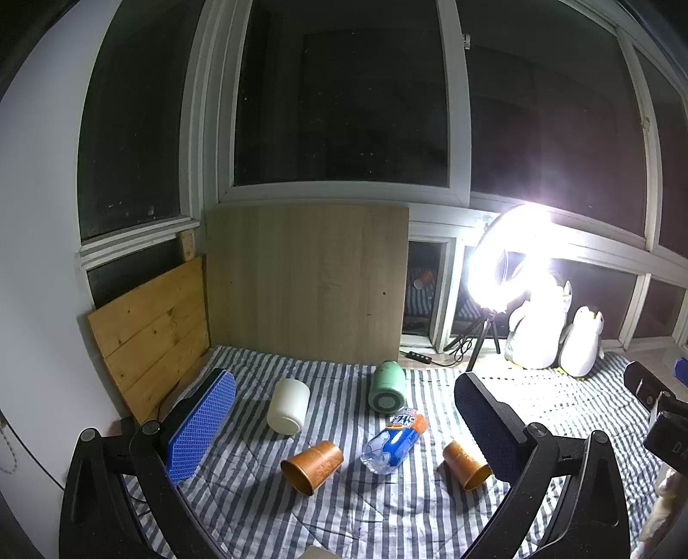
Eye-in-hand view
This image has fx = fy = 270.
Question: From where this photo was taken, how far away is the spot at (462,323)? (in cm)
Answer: 74.1

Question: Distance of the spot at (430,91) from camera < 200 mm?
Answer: No.

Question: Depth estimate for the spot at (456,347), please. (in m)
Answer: 0.745

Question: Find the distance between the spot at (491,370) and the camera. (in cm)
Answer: 62.3

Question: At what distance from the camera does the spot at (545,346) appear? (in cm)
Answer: 58.6

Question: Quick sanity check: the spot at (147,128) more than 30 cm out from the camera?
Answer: Yes.

